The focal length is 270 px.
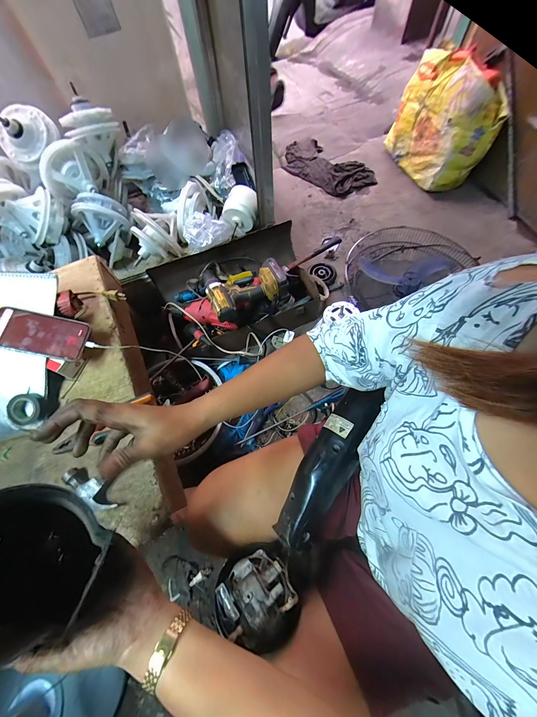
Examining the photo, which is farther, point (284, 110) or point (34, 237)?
point (284, 110)

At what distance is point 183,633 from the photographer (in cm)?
26.9

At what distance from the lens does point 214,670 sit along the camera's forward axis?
25.0 centimetres

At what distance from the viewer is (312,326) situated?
36.21 inches

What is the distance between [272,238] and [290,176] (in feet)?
2.187

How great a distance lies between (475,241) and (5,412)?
1557mm

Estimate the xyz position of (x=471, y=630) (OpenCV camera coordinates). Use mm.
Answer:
(142, 191, 189)

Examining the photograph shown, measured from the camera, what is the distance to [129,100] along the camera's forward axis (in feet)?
2.949

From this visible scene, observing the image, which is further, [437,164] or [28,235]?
[437,164]

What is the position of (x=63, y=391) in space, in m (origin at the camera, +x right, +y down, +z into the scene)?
(-0.409, 0.066, 0.537)

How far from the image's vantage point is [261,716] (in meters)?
0.231

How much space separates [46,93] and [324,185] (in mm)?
1050

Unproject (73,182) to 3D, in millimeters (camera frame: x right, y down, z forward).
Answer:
(-537, -484, 741)

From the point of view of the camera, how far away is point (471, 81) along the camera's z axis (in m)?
0.914

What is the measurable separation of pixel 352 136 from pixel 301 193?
672 mm

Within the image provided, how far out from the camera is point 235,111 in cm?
80.5

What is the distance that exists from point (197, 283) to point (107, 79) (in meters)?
0.702

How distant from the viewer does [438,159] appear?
108.1cm

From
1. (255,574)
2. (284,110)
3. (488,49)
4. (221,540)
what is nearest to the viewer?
(255,574)

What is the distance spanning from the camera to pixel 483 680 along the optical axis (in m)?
0.190

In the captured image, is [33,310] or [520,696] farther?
[33,310]

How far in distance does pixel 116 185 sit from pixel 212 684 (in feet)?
3.732

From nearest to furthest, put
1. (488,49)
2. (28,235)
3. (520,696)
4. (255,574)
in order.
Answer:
(520,696)
(255,574)
(28,235)
(488,49)
